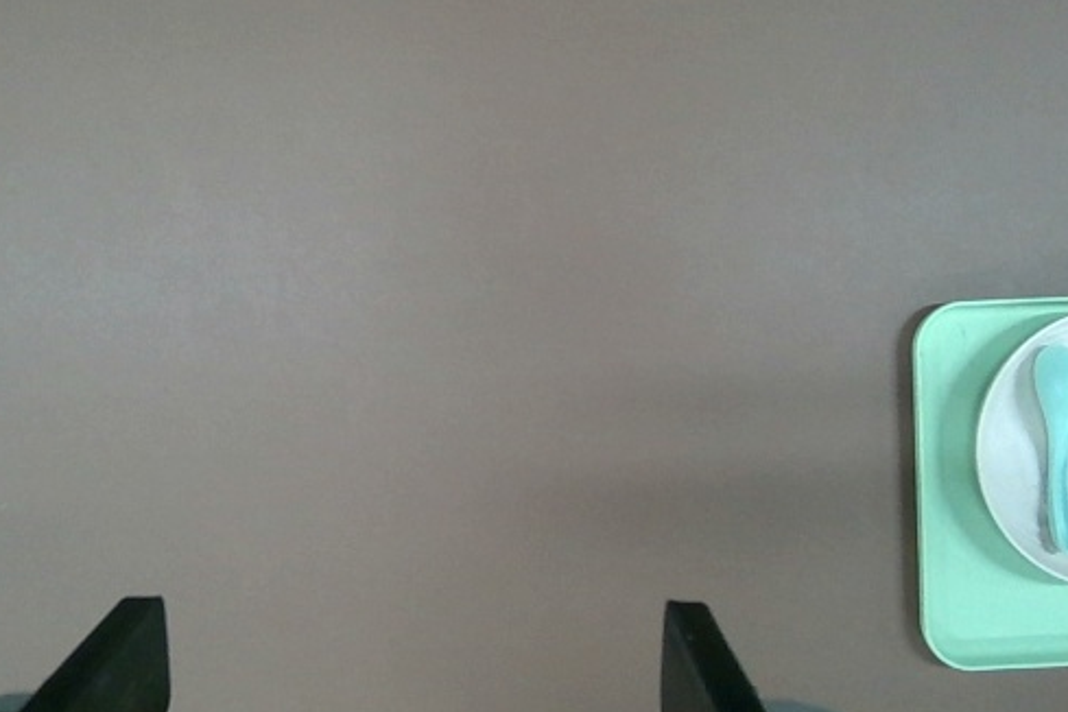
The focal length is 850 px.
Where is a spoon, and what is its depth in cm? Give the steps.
Pixel: (1060, 376)
Opposite edges: (1061, 346), (1061, 549)
Span in the image = 549 − 346 = 203 px
Real span ≈ 14.5 cm
Depth = focal length × real span ÷ span in the image = 850 × 14.5 ÷ 203 = 60.7 cm
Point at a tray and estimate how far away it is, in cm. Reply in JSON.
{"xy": [997, 612], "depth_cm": 61.1}
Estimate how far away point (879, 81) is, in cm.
61.2
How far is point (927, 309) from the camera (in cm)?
61.3
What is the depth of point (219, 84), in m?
0.61
